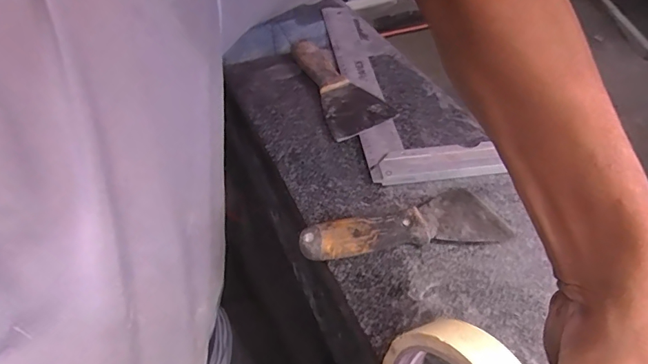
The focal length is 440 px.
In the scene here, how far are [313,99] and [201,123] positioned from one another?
0.261m

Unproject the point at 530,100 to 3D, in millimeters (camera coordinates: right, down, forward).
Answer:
(110, -43, 234)

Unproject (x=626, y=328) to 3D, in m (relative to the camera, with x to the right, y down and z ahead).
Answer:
(0.126, 0.061, 0.183)

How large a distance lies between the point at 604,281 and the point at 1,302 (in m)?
0.265

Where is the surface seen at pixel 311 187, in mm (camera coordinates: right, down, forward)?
(-12, 5, 408)

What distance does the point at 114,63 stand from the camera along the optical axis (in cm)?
19.3

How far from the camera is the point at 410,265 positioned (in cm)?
35.1

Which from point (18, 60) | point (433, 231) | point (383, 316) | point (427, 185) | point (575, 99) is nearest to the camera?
point (18, 60)

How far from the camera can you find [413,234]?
1.168 feet

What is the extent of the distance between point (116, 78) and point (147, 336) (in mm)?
179

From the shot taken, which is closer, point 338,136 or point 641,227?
point 641,227

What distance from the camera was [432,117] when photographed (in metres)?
0.481

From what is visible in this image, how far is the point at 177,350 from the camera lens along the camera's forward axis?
33.2cm

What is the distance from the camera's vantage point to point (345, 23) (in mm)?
625

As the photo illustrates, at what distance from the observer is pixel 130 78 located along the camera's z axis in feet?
0.663

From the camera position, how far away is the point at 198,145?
0.837 feet

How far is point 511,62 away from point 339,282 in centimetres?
19.7

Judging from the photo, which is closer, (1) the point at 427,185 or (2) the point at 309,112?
(1) the point at 427,185

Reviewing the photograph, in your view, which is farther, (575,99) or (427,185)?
(427,185)

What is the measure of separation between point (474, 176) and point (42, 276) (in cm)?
35.1

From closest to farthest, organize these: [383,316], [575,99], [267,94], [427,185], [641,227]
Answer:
[641,227] < [575,99] < [383,316] < [427,185] < [267,94]

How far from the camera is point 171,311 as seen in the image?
30.5 centimetres

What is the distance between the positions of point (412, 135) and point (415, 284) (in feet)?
0.582
